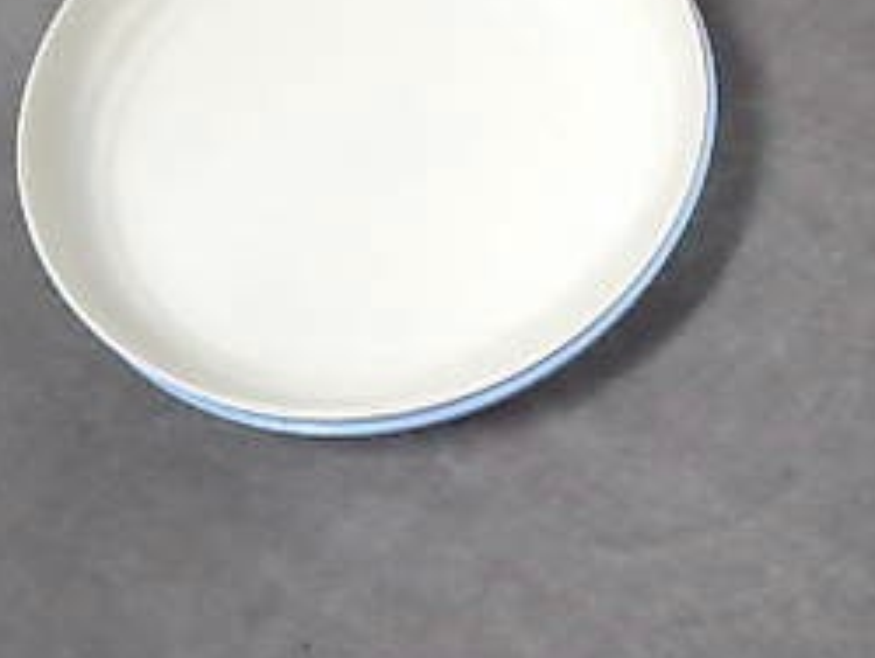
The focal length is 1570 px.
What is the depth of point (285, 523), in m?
0.441
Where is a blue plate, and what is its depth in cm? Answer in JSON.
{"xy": [652, 267], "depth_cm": 42.8}
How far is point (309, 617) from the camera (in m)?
0.428
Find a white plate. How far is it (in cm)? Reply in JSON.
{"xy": [362, 117], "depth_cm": 48.3}
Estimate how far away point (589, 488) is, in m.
0.425
